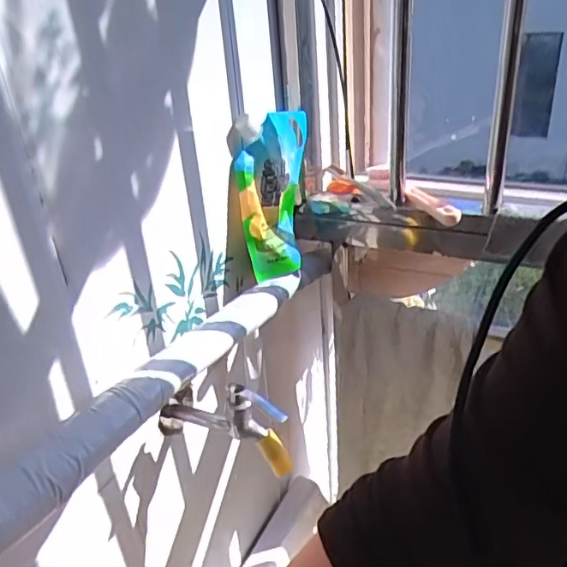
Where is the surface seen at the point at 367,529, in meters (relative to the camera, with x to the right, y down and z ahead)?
(0.047, 0.138, 0.319)

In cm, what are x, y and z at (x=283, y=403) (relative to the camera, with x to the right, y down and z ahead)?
(0.1, 21.4, 101.1)

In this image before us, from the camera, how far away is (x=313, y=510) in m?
0.98

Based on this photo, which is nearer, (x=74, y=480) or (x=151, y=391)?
(x=74, y=480)

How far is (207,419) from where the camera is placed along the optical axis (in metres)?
0.63

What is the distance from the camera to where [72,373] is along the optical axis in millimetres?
481

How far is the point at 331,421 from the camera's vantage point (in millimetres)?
1178

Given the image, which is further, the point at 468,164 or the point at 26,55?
the point at 468,164

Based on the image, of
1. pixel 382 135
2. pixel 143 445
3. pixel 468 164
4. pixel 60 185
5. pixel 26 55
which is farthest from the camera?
pixel 382 135

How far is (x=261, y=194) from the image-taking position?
27.06 inches

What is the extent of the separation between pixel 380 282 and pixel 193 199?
46.6 centimetres

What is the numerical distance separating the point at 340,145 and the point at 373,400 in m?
0.59

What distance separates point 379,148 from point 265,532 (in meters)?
0.85

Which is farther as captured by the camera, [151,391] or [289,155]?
[289,155]

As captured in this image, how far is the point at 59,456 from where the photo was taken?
40.0 cm

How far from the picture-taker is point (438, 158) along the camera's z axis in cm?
92.1

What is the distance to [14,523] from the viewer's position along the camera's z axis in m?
0.36

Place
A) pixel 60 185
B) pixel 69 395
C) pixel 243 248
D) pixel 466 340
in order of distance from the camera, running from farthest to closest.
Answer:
1. pixel 466 340
2. pixel 243 248
3. pixel 69 395
4. pixel 60 185

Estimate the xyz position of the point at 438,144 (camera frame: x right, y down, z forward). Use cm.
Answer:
(25.7, -23.0, 93.8)

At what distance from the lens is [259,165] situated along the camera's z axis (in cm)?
67.2

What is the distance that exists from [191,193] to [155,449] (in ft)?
0.91

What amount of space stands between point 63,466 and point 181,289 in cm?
24.7

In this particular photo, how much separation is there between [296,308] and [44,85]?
1.924ft
